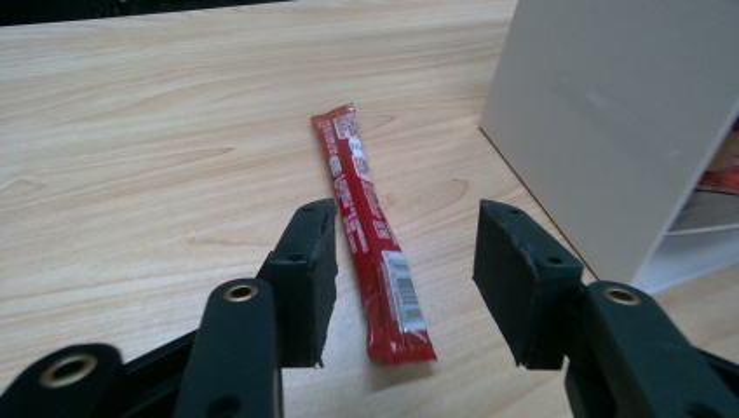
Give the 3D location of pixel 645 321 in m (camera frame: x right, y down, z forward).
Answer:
(0.044, 0.018, 0.060)

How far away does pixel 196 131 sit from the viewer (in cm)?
21.9

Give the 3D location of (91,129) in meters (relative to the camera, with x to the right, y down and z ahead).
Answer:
(-0.160, -0.046, 0.215)

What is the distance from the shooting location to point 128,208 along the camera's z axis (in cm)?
18.2

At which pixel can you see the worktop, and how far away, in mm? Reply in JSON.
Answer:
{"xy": [140, 147], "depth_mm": 209}

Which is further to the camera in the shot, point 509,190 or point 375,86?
point 375,86

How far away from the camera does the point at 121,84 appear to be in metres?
0.244

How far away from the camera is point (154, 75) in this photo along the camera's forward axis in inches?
9.87

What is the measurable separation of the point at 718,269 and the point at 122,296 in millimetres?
267

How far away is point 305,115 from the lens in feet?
0.763

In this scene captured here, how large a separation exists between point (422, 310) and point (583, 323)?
0.093m

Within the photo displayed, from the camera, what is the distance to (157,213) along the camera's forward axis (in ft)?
0.596

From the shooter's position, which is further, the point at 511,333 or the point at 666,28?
the point at 666,28

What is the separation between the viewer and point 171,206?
185mm

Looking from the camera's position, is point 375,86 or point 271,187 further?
point 375,86

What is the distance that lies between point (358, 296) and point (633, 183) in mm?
116

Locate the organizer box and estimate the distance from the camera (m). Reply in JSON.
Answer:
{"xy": [600, 122], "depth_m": 0.150}

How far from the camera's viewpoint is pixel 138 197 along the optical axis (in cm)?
18.7

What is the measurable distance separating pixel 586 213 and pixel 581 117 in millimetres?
42

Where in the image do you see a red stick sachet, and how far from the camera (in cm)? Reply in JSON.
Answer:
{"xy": [372, 235], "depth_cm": 16.3}
